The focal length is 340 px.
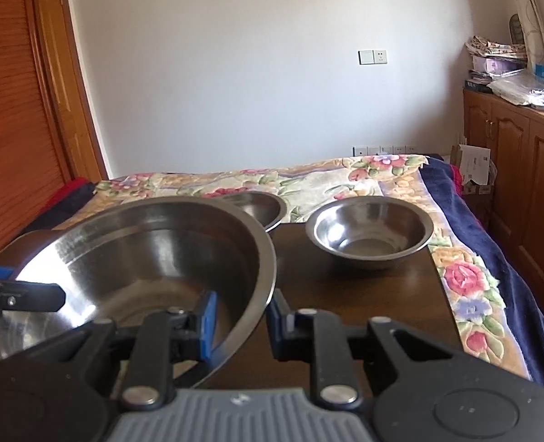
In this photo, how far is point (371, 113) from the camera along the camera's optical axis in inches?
75.83

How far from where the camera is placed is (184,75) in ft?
6.424

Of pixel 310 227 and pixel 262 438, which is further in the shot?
pixel 310 227

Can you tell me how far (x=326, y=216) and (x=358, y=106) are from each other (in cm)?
176.2

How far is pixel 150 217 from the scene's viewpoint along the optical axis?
0.651ft

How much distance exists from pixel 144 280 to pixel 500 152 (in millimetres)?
1792

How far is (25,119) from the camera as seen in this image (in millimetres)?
1013

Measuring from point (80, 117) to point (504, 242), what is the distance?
8.918 ft

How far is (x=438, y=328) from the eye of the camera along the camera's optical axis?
0.241 metres

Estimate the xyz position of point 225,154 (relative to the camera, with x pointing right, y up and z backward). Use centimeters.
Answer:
(-30.4, 44.0, -217.2)

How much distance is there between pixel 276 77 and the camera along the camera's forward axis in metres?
1.903

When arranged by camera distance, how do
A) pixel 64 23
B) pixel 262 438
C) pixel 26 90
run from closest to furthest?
pixel 262 438
pixel 26 90
pixel 64 23

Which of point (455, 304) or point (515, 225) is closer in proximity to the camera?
point (455, 304)

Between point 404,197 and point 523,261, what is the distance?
804 millimetres

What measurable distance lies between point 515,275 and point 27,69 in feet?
5.790

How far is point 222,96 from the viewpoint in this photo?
1999 mm

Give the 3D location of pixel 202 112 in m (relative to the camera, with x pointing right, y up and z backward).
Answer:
(-0.437, 0.702, -2.062)

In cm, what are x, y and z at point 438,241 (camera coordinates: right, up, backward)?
(43.1, -5.2, -79.6)

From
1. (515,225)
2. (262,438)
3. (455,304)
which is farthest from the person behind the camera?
(515,225)

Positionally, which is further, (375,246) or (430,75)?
(430,75)

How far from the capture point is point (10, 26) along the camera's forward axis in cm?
84.7

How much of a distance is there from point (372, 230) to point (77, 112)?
7.517 ft

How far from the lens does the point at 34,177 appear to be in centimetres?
107.9
